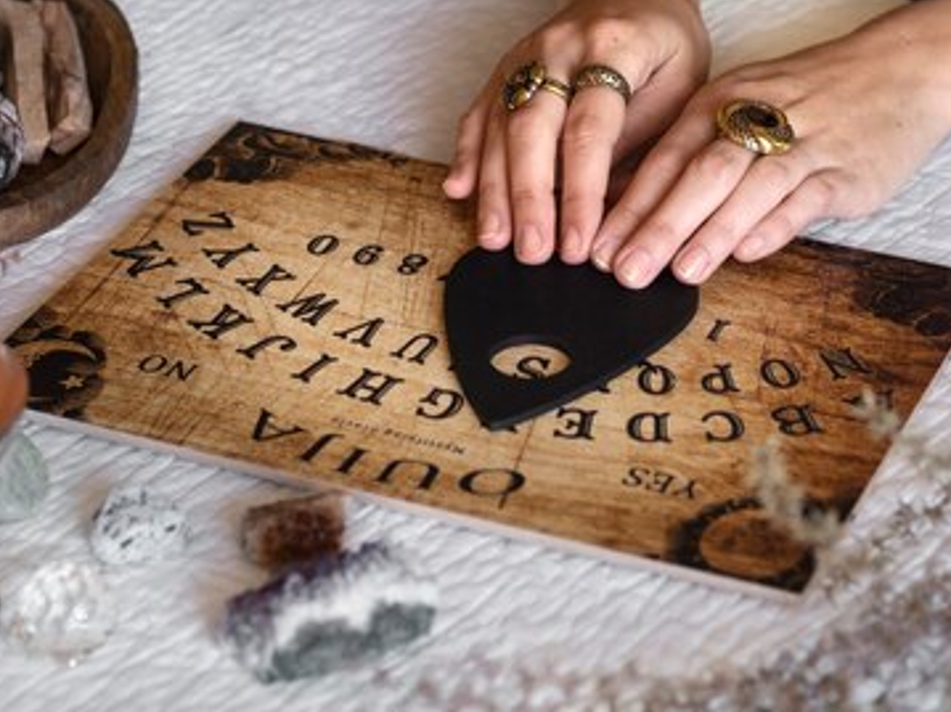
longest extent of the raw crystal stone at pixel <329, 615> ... 7.0 cm
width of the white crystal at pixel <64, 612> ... 3.4 cm
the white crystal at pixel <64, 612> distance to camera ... 101.7 cm
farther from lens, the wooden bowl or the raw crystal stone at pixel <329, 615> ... the wooden bowl
